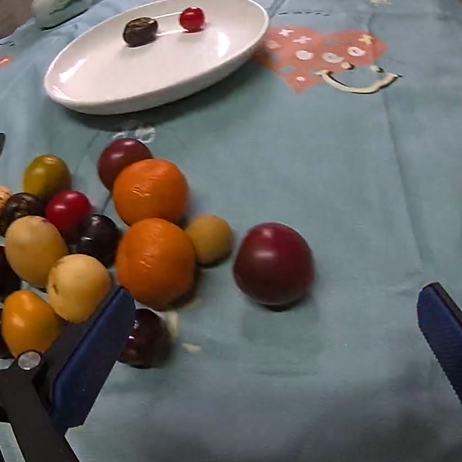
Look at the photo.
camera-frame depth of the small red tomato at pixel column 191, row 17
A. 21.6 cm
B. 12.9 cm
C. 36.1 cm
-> C
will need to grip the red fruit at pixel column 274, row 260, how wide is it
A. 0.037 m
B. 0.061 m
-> A
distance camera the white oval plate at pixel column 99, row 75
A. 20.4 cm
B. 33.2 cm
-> B
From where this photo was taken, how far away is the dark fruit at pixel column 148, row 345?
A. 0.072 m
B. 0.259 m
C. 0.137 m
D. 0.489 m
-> C
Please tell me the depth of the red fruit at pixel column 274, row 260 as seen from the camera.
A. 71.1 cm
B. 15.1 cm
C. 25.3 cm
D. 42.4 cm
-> B
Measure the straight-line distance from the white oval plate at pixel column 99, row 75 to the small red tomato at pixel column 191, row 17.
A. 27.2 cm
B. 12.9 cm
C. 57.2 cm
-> B
